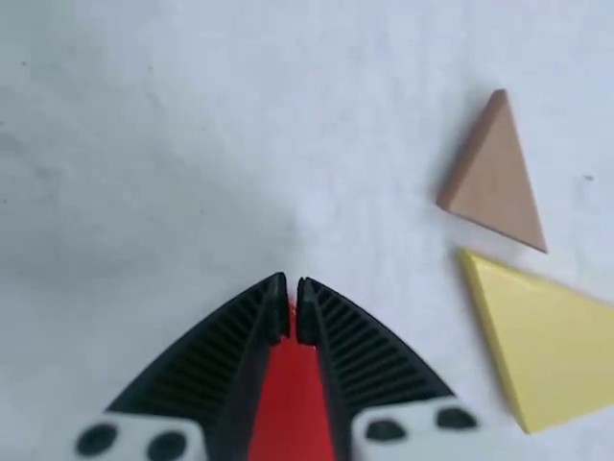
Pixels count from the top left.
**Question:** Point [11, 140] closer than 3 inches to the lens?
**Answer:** no

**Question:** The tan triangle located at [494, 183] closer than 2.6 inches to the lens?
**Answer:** no

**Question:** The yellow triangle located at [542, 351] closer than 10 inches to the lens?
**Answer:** yes

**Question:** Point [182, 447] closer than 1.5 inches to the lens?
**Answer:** no

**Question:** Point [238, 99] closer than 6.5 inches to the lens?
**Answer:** yes

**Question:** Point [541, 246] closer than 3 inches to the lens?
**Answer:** no

